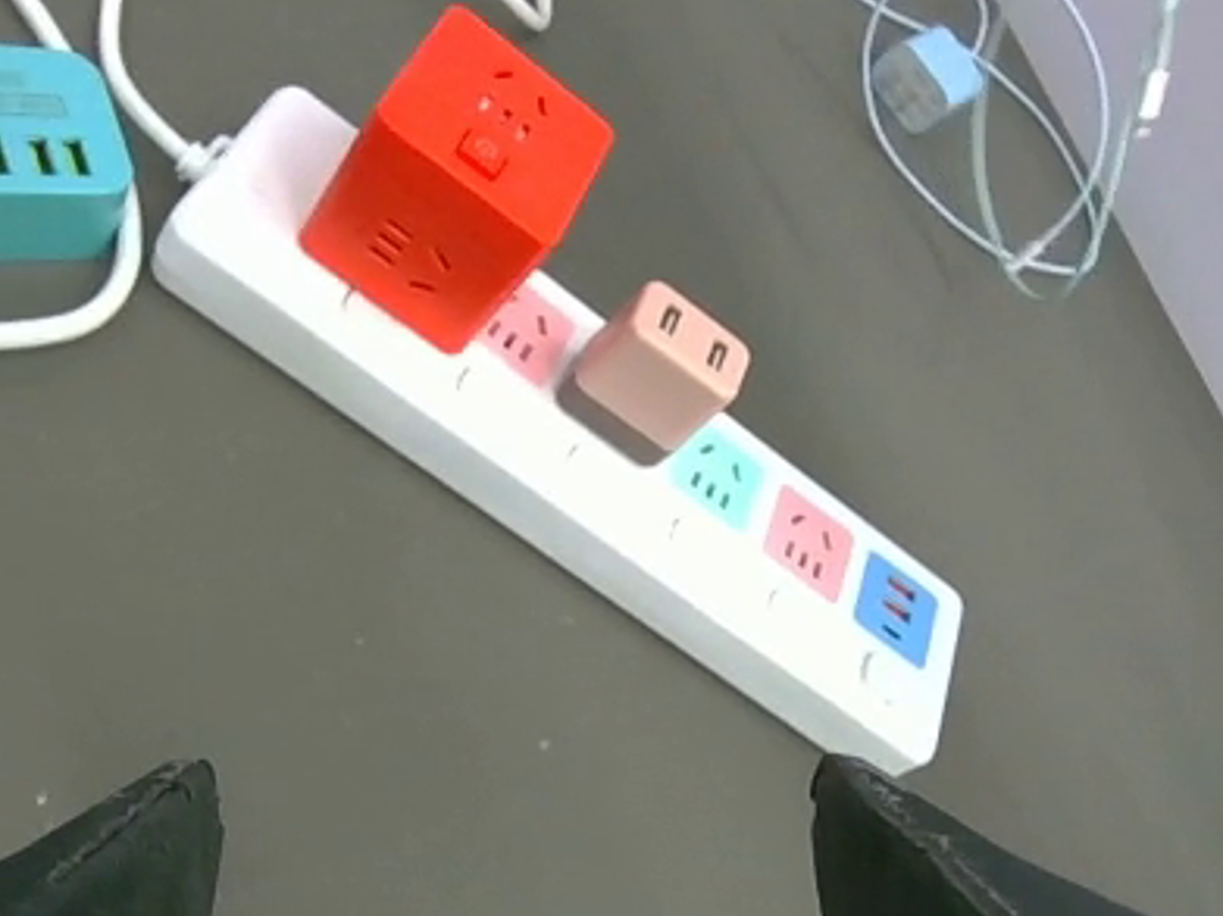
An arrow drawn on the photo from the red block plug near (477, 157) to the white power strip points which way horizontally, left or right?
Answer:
right
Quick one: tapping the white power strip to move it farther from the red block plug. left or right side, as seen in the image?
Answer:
left
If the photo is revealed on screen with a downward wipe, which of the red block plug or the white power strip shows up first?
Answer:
the red block plug
